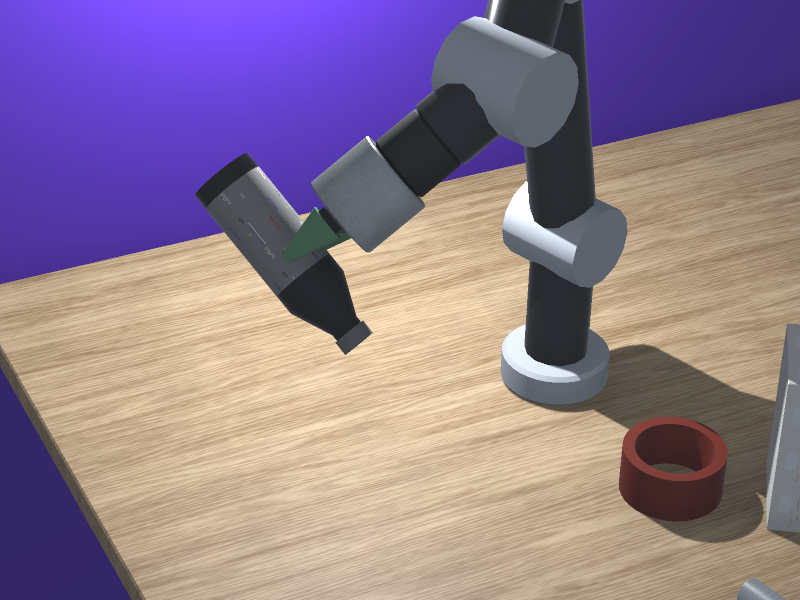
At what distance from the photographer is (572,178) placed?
2.065m

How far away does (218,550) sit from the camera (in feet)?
6.583

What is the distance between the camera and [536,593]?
196.7 cm

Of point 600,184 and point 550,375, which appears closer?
point 550,375

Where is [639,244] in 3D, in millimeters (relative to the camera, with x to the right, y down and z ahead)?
(267, -62, 2455)

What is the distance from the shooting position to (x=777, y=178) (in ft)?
8.469

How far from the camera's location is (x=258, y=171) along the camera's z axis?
1.838 meters

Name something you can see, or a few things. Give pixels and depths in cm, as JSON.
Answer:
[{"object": "bottle", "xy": [265, 245], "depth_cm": 182.1}]

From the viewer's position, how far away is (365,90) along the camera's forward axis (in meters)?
2.442

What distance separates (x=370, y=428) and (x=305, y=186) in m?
0.409

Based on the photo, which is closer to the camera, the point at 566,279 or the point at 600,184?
the point at 566,279

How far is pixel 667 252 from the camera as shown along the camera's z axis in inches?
96.15

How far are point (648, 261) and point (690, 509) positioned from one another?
0.446m

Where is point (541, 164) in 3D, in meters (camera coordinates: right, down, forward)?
(0.132, -0.127, 2.058)

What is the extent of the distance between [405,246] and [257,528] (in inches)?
20.01

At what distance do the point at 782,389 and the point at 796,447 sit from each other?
5.7 cm

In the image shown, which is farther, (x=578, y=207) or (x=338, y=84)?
(x=338, y=84)

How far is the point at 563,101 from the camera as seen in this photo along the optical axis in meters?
1.821
